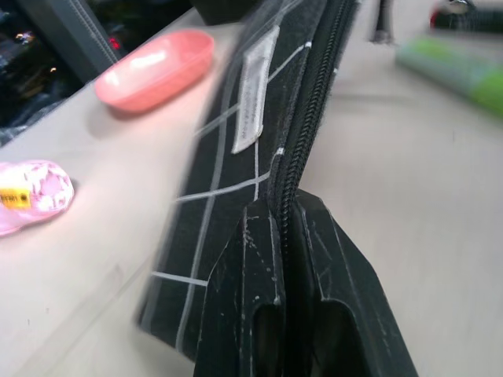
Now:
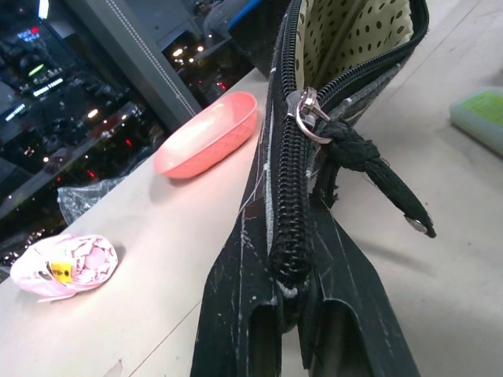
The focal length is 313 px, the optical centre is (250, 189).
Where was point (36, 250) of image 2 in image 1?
out of view
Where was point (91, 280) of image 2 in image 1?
[49, 207]
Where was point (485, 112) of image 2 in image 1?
[426, 52]
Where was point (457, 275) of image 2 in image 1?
[421, 156]
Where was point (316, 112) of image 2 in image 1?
moved
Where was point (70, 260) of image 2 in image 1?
[25, 184]
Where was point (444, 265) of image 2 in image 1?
[411, 152]
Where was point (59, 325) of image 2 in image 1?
[9, 258]
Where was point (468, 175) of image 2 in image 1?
[417, 96]
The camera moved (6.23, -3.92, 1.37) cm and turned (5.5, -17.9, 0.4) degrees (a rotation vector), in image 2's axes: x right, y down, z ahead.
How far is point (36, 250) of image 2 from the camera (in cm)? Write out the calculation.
In image 1: out of view, so can't triangulate
Depth ≈ 30.8 cm
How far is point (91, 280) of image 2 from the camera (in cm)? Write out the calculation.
In image 1: (49, 207)
Lens distortion: small
Corrected for the turn = (49, 207) rotated by (-5.5, 17.9, -0.4) degrees = (166, 234)
Disparity in x = 166 − 91 = 75 px
Pixels from centre = 166 − 250 = -84 px
Depth = (focal length × move right − pixels from centre × move ahead) ÷ disparity = (313 × 6.23 − (-84) × 1.37) ÷ 75 = (1949.99 − (-115.08)) ÷ 75 = 2065.07 ÷ 75 = 27.5 cm
